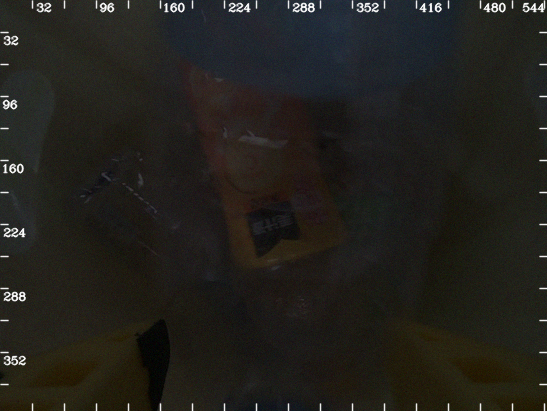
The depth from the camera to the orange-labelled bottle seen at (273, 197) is 115 millimetres.
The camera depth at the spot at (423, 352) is 71 millimetres.
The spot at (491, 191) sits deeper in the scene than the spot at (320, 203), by 63 millimetres.
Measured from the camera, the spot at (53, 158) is 173 millimetres away.
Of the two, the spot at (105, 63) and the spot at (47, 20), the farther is the spot at (105, 63).
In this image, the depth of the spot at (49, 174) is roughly 171 millimetres.
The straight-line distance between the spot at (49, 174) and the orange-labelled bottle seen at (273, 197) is 129 millimetres.
